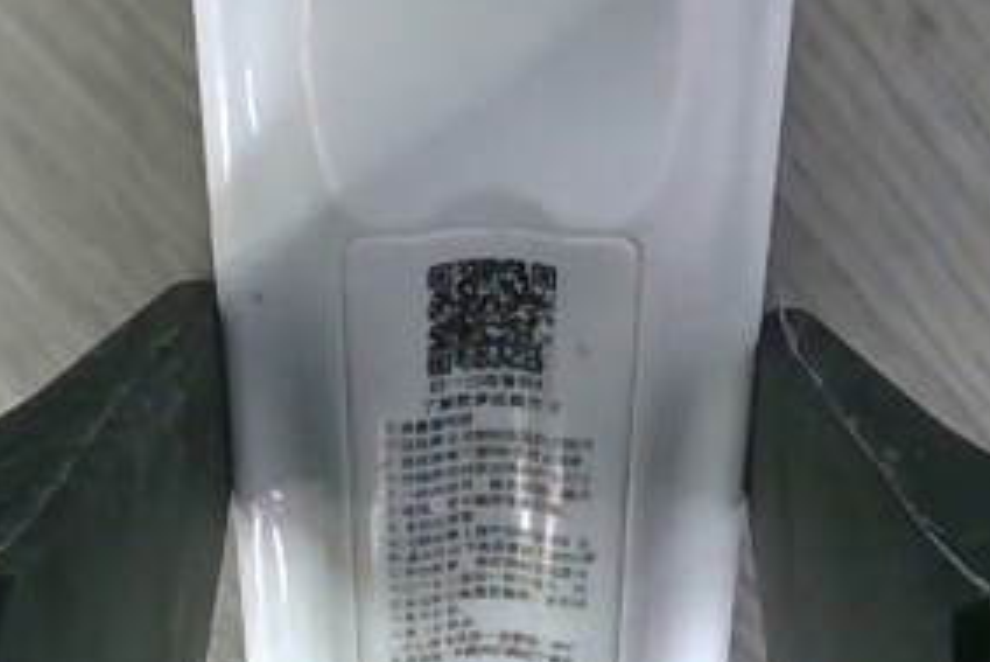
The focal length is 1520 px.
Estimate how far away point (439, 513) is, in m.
0.135
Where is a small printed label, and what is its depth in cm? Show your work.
Pixel: (488, 309)
Opposite edges: (365, 488), (620, 488)
Apparent span = 620 - 365 = 255 px
Physical span ≈ 2.3 cm
Depth = focal length × physical span / apparent span = 1520 × 2.3 / 255 = 13.7 cm
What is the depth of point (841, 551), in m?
0.104
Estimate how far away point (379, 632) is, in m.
0.141
